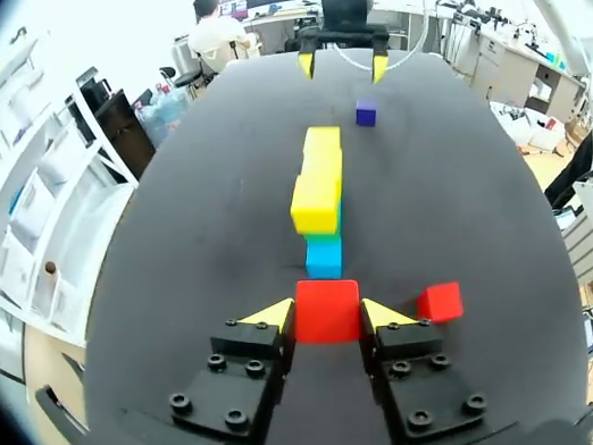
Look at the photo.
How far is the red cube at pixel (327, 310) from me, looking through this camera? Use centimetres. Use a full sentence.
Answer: The red cube at pixel (327, 310) sits 10.5 cm from the camera.
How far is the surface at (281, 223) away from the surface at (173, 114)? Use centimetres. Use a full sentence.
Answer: The surface at (281, 223) and the surface at (173, 114) sit about 195.3 cm from each other.
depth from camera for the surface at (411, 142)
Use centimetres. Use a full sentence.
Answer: The z-distance from the camera to the surface at (411, 142) is 30.9 cm.
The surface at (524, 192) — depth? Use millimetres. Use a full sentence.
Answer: The camera is separated from the surface at (524, 192) by 228 mm.
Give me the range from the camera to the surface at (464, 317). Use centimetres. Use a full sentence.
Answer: The surface at (464, 317) is at a depth of 17.5 cm.
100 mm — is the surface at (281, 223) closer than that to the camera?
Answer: no
